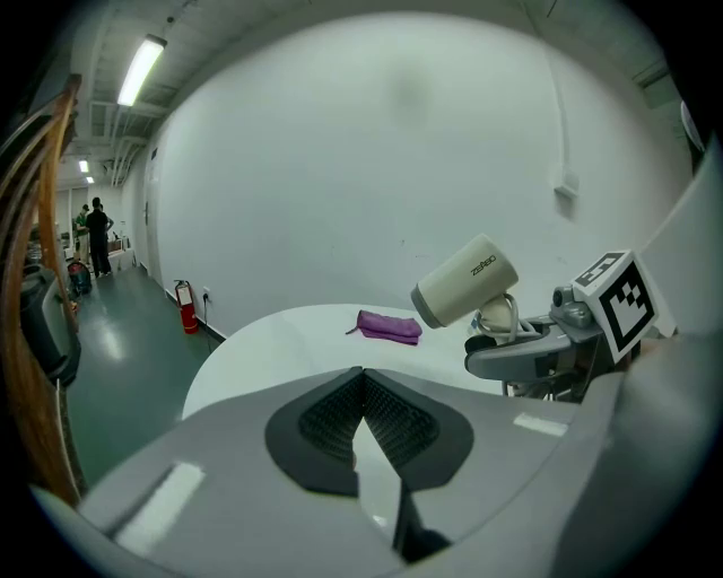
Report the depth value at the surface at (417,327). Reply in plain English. The z-distance from the camera to the surface at (417,327) is 16.5 in.
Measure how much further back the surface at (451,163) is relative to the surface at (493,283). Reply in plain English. Relative to the surface at (493,283), the surface at (451,163) is further back by 11.5 in.
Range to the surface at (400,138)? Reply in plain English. From where the picture was taken, the surface at (400,138) is about 18.3 in away.
